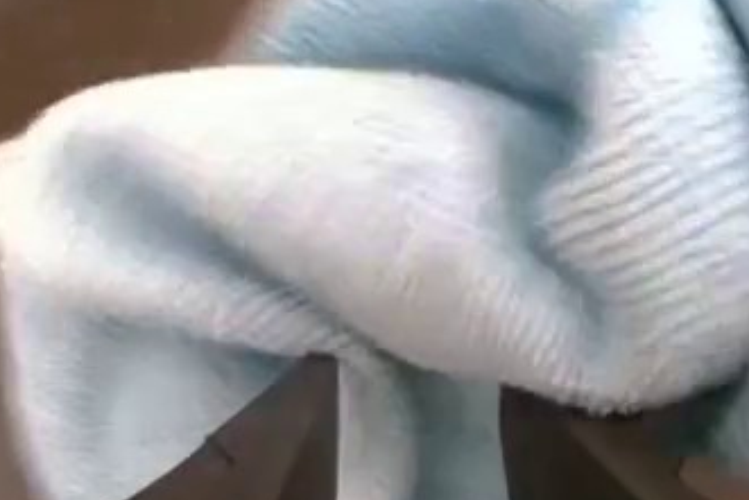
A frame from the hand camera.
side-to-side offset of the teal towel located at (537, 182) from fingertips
1 cm right, more or less.
